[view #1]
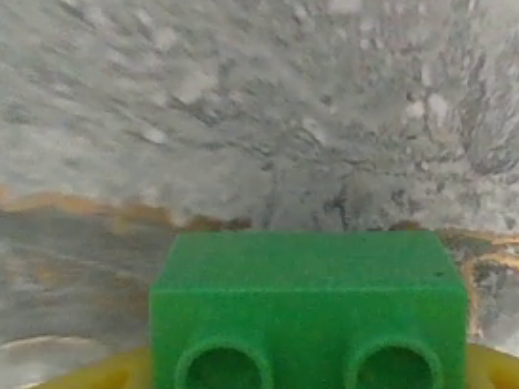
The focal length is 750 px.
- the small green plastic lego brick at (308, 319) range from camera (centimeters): 8
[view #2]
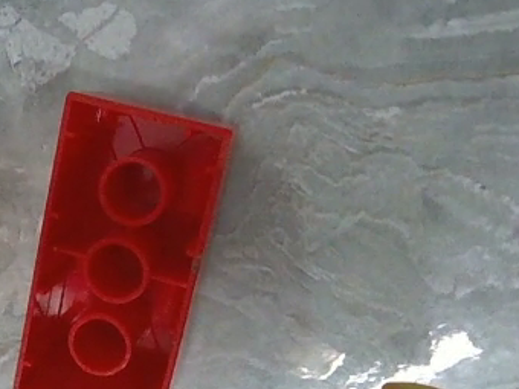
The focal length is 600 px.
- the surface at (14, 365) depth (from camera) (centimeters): 14
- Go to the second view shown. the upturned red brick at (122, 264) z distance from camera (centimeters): 12
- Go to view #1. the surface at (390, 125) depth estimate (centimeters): 10
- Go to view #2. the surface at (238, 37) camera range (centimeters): 13
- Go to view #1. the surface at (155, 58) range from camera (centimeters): 10
